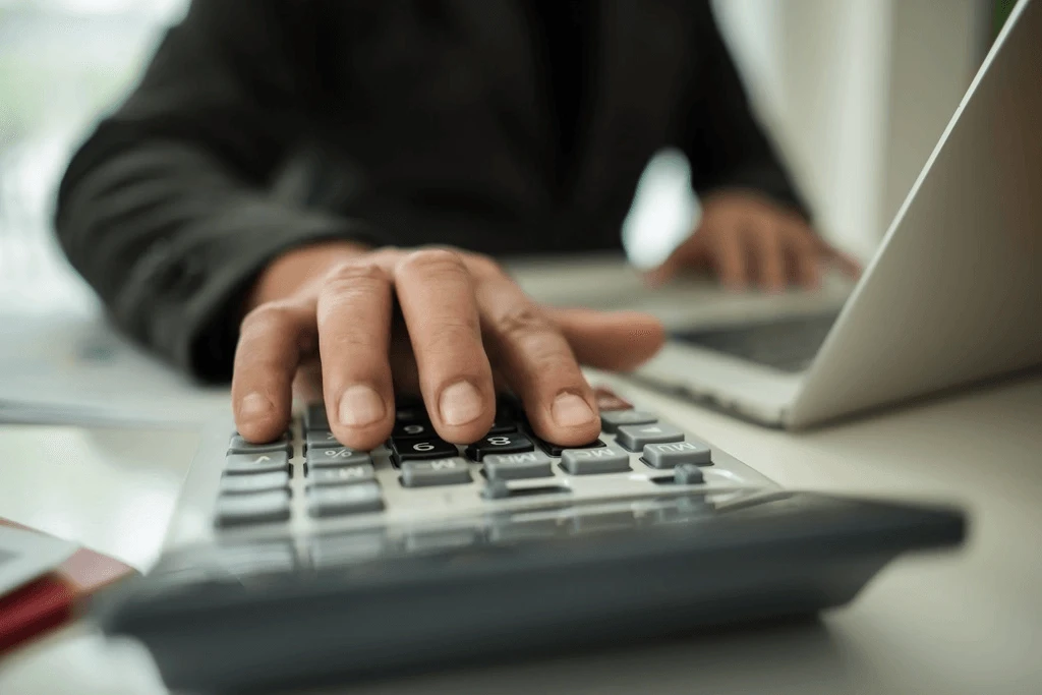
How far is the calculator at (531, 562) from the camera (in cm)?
17.9
